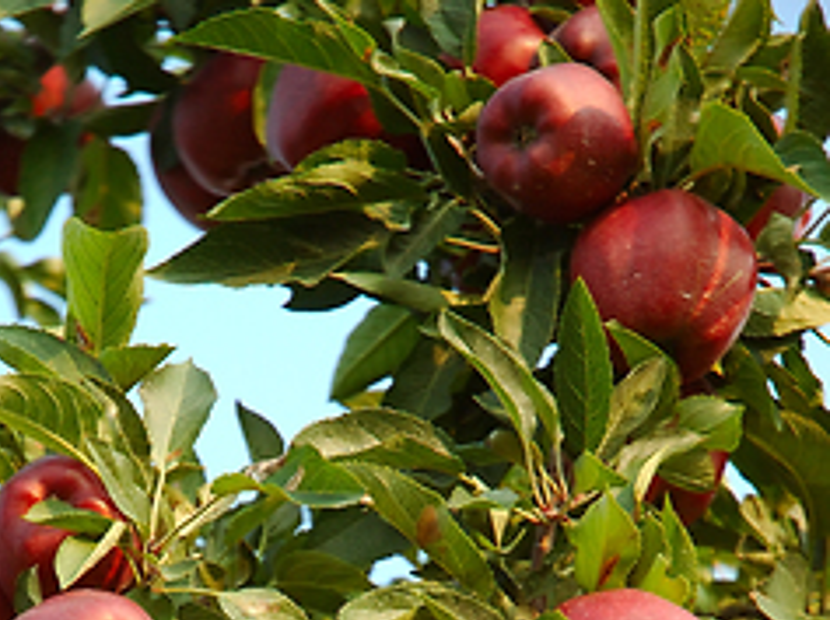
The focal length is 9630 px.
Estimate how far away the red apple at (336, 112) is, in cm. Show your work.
Opposite edges: (265, 143), (419, 140)
Real size ≈ 6.0 cm
Size in the image = √((419 - 265)² + (143 - 140)²) = 154 px
Distance = focal length · real size / size in the image = 9630 · 6.0 / 154 = 375.2 cm
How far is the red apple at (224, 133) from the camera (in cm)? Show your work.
Opposite edges: (219, 53), (222, 196)
Real size ≈ 5.9 cm
Size in the image = √((222 - 219)² + (196 - 53)²) = 143 px
Distance = focal length · real size / size in the image = 9630 · 5.9 / 143 = 397.3 cm
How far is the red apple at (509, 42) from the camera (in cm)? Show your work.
Opposite edges: (496, 6), (496, 88)
Real size ≈ 3.2 cm
Size in the image = 88 - 6 = 82 px
Distance = focal length · real size / size in the image = 9630 · 3.2 / 82 = 375.8 cm
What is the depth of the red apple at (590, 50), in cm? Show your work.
Opposite edges: (562, 23), (619, 86)
Real size ≈ 3.3 cm
Size in the image = √((619 - 562)² + (86 - 23)²) = 85 px
Distance = focal length · real size / size in the image = 9630 · 3.3 / 85 = 373.9 cm
